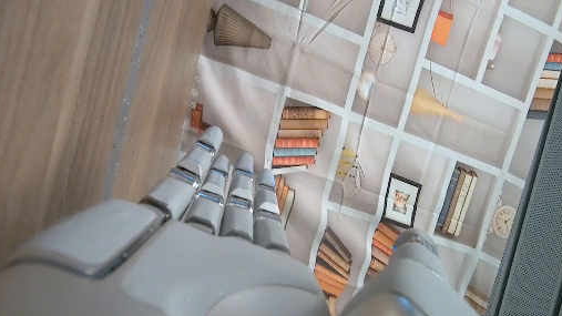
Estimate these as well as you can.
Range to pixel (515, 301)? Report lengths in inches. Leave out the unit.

46.4

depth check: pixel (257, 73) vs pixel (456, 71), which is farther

pixel (456, 71)

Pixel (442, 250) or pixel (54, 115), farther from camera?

pixel (442, 250)

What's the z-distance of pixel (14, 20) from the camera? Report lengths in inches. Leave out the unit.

4.6

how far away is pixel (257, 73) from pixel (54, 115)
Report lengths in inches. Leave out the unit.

16.7

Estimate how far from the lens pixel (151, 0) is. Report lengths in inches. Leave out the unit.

9.9

